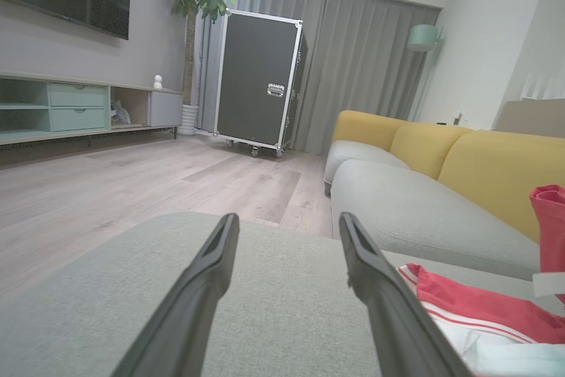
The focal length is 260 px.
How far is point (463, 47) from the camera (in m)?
2.260
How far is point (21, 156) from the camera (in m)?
1.515
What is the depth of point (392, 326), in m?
0.061
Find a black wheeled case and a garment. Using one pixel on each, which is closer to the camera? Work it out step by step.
Black wheeled case: at (259, 84), depth ≈ 247.4 cm
Garment: at (454, 310), depth ≈ 27.2 cm
Depths: 27.2 < 247.4
Closer to the camera: garment
